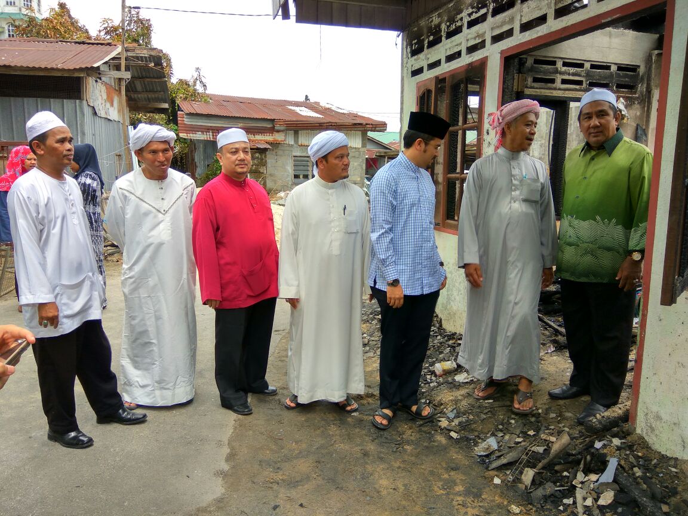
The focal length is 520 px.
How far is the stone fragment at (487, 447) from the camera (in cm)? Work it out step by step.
Edge pixels: (474, 454), (496, 439)
True span ~ 15.5 cm
Span in pixels = sqrt((496 - 474)**2 + (454 - 439)**2) = 27 px
Depth = focal length * true span / span in pixels = 520 * 15.5 / 27 = 298.5 cm
